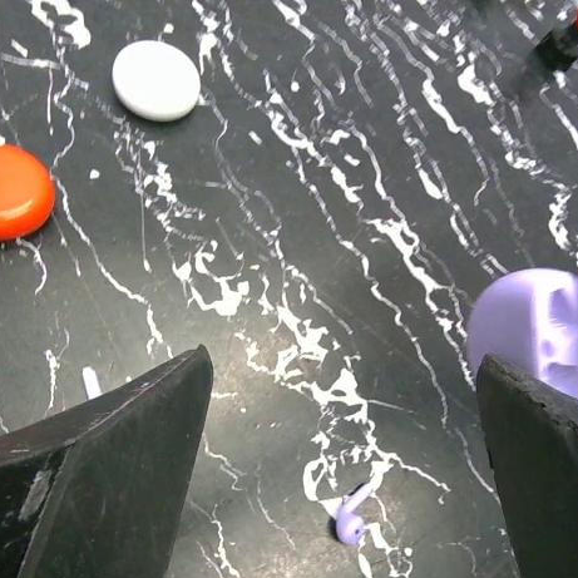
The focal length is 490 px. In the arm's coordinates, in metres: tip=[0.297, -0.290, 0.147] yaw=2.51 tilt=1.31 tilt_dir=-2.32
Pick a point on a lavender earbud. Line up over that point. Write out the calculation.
Lavender earbud: pixel (349, 523)
Going straight down, the gripper lands at: (242, 431)
Offset right in the image ≈ 0.058 m
Offset up in the image ≈ -0.044 m
Image right, in the arm's axes = (cos(yaw), sin(yaw)) = (cos(2.51), sin(2.51)) = (-0.807, 0.590)
Image up, in the arm's axes = (-sin(yaw), cos(yaw)) = (-0.590, -0.807)
Move = offset right * image right + offset up * image up = 0.058 * (-0.807, 0.590) + (-0.044) * (-0.590, -0.807) = (-0.021, 0.070) m
Target = tip + move = (0.297, -0.290) + (-0.021, 0.070) = (0.276, -0.220) m
Length of the move = sqrt((-0.021)^2 + 0.070^2) = 0.073 m
Already lined up (within 0.02 m)? 0.073 >= 0.02, so no
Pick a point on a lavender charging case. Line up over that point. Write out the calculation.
Lavender charging case: pixel (577, 331)
Going straight down, the gripper lands at: (242, 431)
Offset right in the image ≈ 0.055 m
Offset up in the image ≈ 0.007 m
Image right, in the arm's axes = (cos(yaw), sin(yaw)) = (cos(2.51), sin(2.51)) = (-0.807, 0.590)
Image up, in the arm's axes = (-sin(yaw), cos(yaw)) = (-0.590, -0.807)
Move = offset right * image right + offset up * image up = 0.055 * (-0.807, 0.590) + 0.007 * (-0.590, -0.807) = (-0.049, 0.027) m
Target = tip + move = (0.297, -0.290) + (-0.049, 0.027) = (0.248, -0.263) m
Length of the move = sqrt((-0.049)^2 + 0.027^2) = 0.056 m
Already lined up (within 0.02 m)? 0.056 >= 0.02, so no
